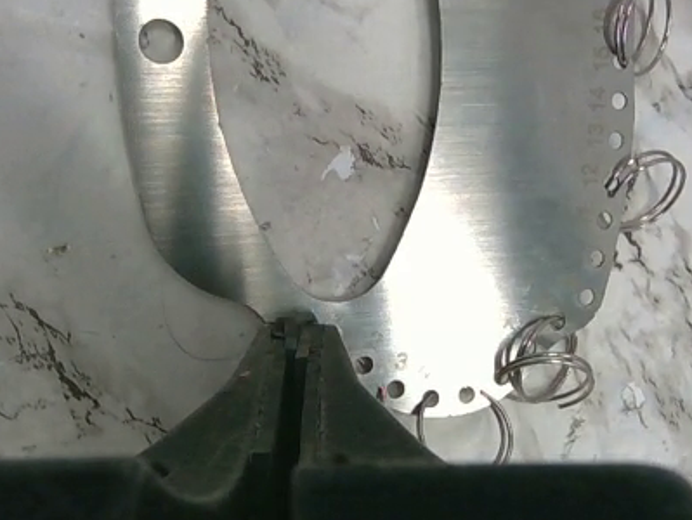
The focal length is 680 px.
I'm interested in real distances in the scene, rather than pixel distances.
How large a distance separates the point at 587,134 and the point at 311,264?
78 mm

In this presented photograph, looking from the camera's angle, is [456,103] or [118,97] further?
[456,103]

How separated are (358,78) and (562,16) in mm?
55

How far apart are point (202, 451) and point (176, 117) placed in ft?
0.283

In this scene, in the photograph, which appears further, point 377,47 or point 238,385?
point 377,47

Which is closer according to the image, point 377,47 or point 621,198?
point 377,47

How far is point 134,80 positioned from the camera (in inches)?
5.57

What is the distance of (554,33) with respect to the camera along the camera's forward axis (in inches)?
6.56

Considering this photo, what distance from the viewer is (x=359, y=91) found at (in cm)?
15.5

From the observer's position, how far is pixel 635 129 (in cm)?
17.7

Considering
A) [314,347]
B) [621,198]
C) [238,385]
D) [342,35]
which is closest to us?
[238,385]

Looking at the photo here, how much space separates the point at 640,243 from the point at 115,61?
137 mm

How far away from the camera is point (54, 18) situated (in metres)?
0.136

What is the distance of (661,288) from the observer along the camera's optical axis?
0.183 metres

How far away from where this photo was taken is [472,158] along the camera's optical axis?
0.164 meters

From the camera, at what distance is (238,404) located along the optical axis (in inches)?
3.81

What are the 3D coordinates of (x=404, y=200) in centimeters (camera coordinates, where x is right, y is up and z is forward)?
(1.4, 1.4, 16.1)

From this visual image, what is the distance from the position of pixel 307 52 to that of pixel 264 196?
0.034 metres

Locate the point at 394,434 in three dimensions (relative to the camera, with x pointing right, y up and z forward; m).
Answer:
(0.006, -0.022, 0.085)

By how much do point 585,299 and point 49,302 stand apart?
128 mm

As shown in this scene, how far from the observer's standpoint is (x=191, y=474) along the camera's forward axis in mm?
71

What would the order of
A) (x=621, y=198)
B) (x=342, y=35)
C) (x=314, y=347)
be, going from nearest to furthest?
(x=314, y=347), (x=342, y=35), (x=621, y=198)

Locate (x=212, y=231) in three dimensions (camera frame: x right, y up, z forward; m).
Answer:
(-0.029, 0.006, 0.148)
